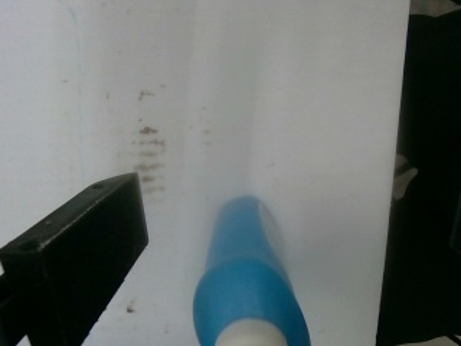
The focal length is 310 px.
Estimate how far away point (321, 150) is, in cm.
30.0
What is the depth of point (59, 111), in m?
0.28
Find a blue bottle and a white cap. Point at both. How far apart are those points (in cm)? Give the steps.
Blue bottle: at (248, 313), depth ≈ 13.5 cm
White cap: at (249, 332), depth ≈ 12.6 cm
Offset in the image plane ≈ 0.4 cm
Depth offset = 13.5 − 12.6 = 0.9 cm
Distance = √(offset in the image plane² + depth offset²) = √(0.4² + 0.9²) = 1.0 cm
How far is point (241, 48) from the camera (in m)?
0.29
